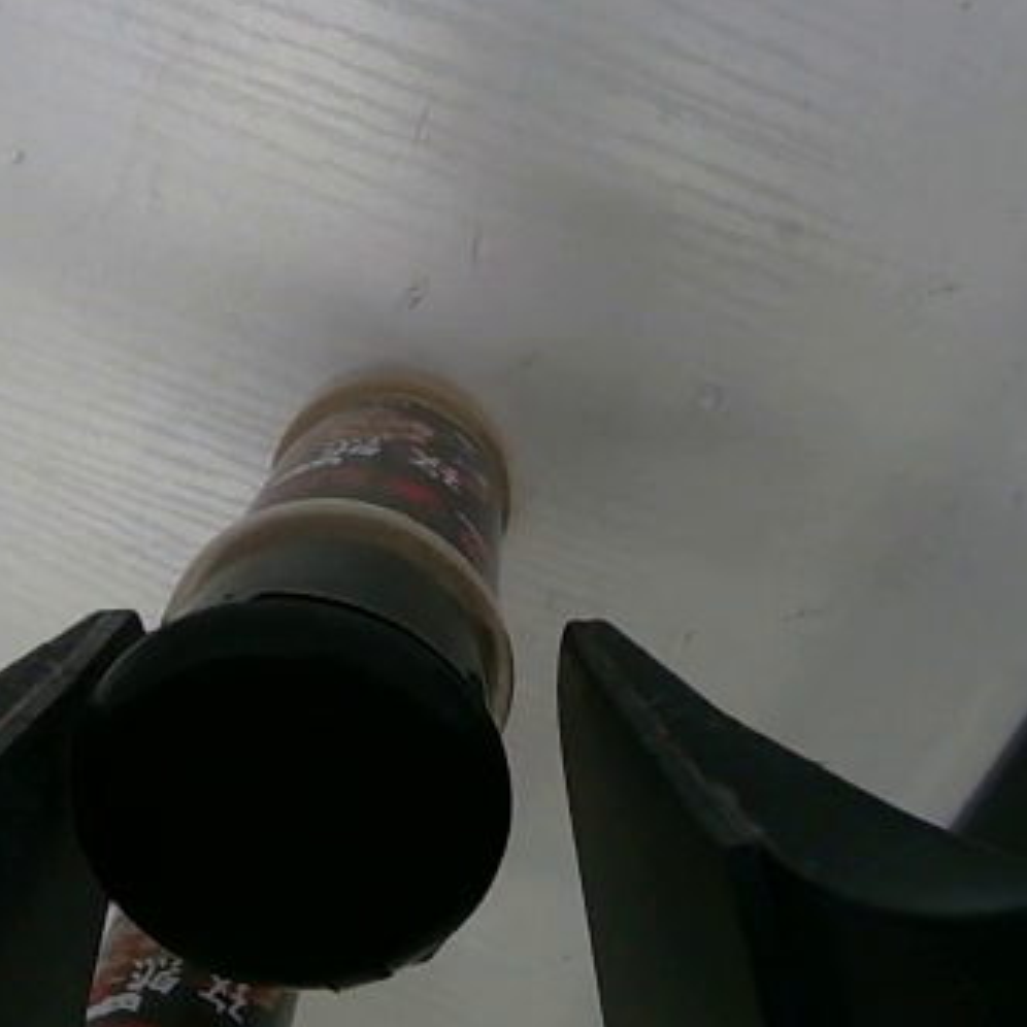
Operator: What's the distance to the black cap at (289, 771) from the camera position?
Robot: ~10.7 centimeters.
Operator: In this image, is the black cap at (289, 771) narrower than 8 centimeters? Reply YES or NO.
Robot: YES.
